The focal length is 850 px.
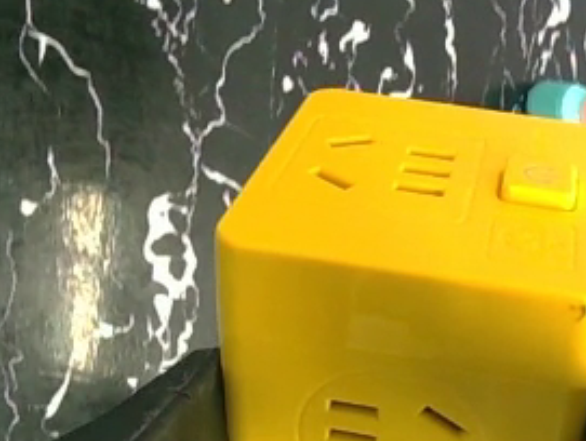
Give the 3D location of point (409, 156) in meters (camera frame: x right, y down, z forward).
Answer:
(0.020, -0.011, 0.140)

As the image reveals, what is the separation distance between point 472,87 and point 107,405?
284mm

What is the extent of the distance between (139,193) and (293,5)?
4.68 inches

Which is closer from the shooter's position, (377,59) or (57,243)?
(57,243)

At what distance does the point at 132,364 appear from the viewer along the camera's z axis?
355 mm

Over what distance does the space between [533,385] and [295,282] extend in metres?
0.038

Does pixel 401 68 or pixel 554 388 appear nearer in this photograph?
pixel 554 388

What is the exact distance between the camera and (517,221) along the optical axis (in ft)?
0.408

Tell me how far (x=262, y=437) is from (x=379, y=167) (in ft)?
0.156

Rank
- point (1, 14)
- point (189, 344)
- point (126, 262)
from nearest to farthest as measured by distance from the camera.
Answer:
point (1, 14)
point (126, 262)
point (189, 344)

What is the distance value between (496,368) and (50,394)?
248 millimetres

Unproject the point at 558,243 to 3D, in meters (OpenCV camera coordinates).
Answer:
(0.039, 0.003, 0.120)

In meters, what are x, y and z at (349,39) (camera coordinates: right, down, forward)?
(0.029, -0.090, 0.429)

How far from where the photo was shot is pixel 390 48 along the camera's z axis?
0.450 m

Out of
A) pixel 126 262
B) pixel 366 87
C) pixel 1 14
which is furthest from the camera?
pixel 366 87

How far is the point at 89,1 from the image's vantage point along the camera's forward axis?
1.096 ft

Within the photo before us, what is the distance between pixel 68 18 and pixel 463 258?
249 millimetres

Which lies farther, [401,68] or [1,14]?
[401,68]

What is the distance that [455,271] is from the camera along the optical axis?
11.4 centimetres

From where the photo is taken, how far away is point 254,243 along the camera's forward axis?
12.1 centimetres

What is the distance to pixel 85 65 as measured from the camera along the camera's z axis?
33.4cm

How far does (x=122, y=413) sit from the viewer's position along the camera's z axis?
0.377 feet

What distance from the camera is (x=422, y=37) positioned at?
467 millimetres
